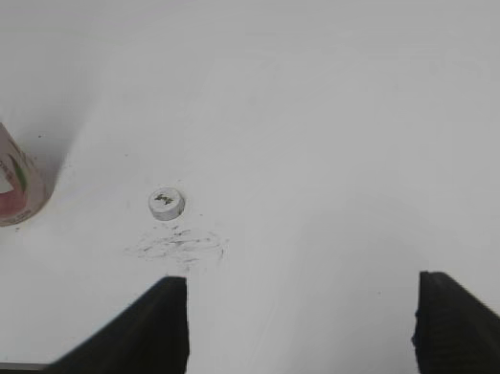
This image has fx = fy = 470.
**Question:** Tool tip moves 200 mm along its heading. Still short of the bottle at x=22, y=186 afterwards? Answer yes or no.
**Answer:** Yes

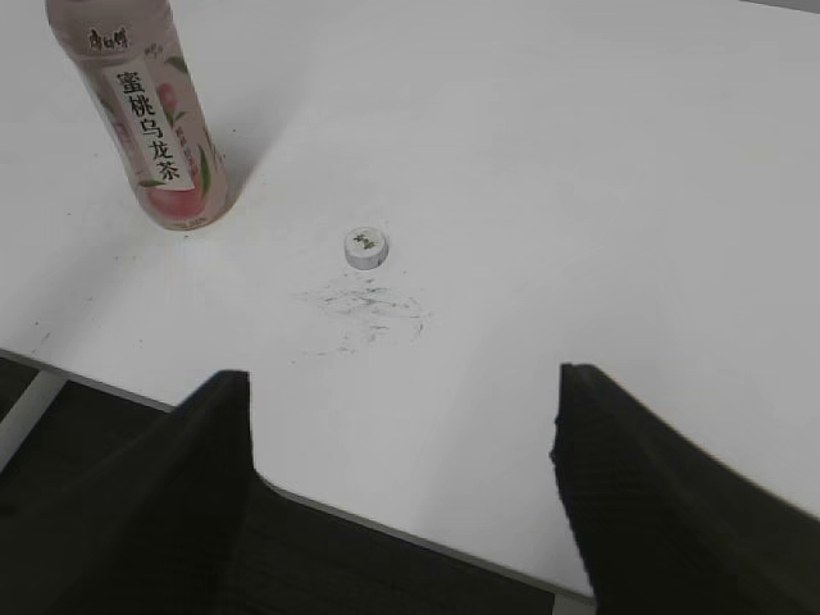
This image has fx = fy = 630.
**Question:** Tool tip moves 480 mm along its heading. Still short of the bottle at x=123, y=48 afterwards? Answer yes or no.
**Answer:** No

